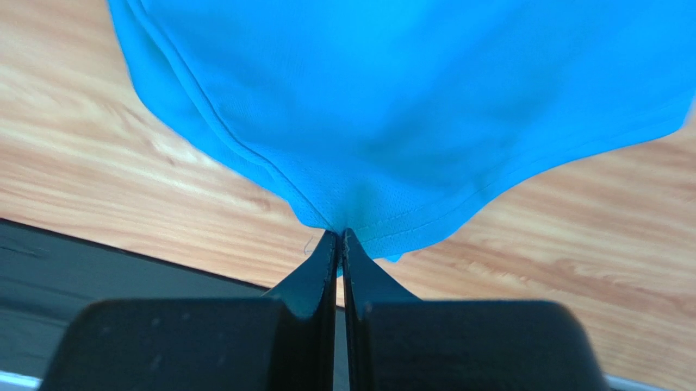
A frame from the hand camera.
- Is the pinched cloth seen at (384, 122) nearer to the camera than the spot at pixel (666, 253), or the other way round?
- the pinched cloth seen at (384, 122)
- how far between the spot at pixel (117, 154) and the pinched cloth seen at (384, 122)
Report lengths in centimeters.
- 15.7cm
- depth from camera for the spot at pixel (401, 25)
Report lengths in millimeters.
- 174mm
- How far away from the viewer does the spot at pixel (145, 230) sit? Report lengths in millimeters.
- 221mm
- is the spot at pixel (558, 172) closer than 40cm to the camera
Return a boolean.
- true
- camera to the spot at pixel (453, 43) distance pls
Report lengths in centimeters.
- 17.8cm
